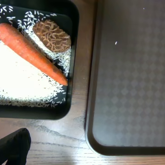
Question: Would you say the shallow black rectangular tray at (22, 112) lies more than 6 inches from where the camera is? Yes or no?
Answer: Yes

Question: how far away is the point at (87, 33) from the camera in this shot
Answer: Approximately 10.6 inches

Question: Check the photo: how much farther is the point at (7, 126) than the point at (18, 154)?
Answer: Approximately 7.4 inches

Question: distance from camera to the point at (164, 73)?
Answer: Approximately 11.2 inches

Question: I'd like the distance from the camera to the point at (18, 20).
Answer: Approximately 10.3 inches

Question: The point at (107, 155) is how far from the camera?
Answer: Approximately 11.1 inches

